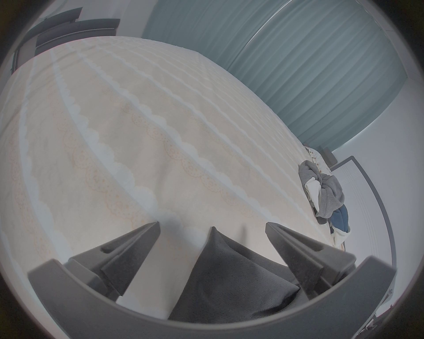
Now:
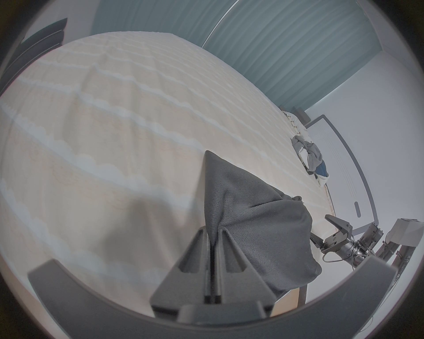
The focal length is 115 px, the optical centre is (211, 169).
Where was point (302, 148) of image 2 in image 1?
[313, 179]
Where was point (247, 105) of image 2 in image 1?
[217, 94]
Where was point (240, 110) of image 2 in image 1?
[185, 86]
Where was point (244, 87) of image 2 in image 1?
[242, 95]
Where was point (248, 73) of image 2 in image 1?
[271, 101]
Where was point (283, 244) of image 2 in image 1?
out of view
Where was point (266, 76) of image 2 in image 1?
[290, 106]
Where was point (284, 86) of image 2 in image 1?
[309, 120]
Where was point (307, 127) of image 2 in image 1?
[332, 170]
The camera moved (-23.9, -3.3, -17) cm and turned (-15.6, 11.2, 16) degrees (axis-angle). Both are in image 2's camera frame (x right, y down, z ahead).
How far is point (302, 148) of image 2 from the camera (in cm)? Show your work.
Same point in image 1: (313, 179)
Lens distortion: too large to triangulate
Depth ≈ 54.3 cm
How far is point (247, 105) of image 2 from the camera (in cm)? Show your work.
Same point in image 1: (217, 94)
Lens distortion: too large to triangulate
Depth ≈ 38.7 cm
